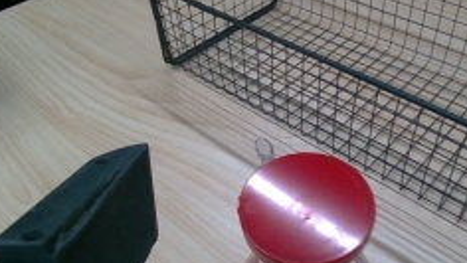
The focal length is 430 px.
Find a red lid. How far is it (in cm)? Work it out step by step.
Location: (307, 206)
Edges: (244, 229), (373, 197)
Span in pixels = sqrt((373 - 244)^2 + (229 - 197)^2) = 133 px
Physical span ≈ 4.1 cm
Depth = focal length * physical span / span in pixels = 430 * 4.1 / 133 = 13.3 cm
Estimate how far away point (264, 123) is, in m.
0.329
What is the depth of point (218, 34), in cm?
41.1
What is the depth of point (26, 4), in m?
0.472
